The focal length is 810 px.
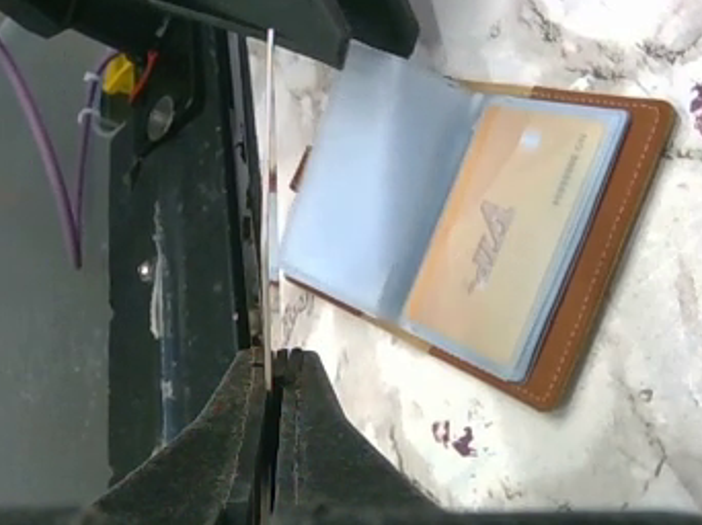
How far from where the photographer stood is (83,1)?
493 mm

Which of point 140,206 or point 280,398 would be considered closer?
point 280,398

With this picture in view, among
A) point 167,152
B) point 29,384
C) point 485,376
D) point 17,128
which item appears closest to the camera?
point 485,376

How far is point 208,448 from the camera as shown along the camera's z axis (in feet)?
0.315

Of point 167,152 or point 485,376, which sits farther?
point 167,152

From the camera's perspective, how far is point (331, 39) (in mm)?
277

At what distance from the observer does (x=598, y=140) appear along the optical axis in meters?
0.262

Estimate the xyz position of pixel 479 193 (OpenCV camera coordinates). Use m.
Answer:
(0.046, -0.025, 0.293)

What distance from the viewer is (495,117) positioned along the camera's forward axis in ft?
0.984

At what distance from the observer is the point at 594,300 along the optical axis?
25.1 cm

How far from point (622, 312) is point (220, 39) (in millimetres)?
332

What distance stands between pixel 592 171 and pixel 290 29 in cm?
11.3

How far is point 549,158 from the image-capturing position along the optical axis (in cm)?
27.4

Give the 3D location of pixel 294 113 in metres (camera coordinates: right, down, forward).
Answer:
(-0.029, -0.076, 0.414)

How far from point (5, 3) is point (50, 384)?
0.829 ft

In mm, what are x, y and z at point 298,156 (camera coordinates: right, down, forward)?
(-26, -53, 401)

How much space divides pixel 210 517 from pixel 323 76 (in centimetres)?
34.9

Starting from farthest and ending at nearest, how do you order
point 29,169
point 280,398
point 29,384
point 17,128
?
1. point 17,128
2. point 29,169
3. point 29,384
4. point 280,398

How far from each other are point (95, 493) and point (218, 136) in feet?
0.723

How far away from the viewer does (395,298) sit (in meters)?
0.310

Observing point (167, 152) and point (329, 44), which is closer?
point (329, 44)

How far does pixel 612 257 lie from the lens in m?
0.251

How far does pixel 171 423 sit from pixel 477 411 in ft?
0.659
